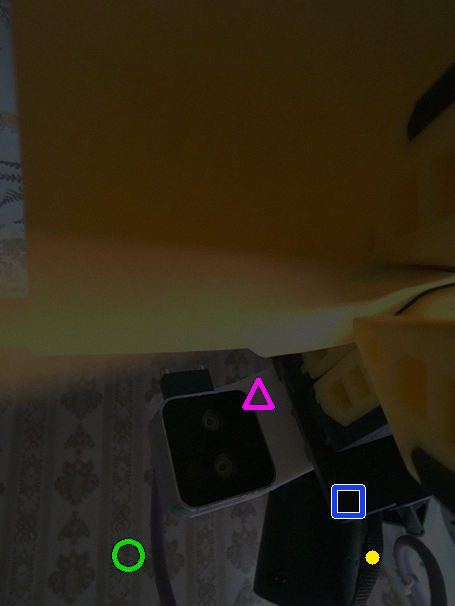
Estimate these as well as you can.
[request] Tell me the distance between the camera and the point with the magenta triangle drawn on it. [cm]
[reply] 16.9 cm
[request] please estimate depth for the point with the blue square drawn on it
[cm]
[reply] 14.0 cm
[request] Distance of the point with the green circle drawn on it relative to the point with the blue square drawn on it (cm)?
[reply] 58.9 cm
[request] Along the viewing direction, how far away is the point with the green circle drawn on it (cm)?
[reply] 58.3 cm
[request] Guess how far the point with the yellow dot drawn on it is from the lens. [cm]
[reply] 19.9 cm
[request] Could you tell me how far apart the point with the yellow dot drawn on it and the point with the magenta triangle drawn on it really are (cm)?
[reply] 12.0 cm
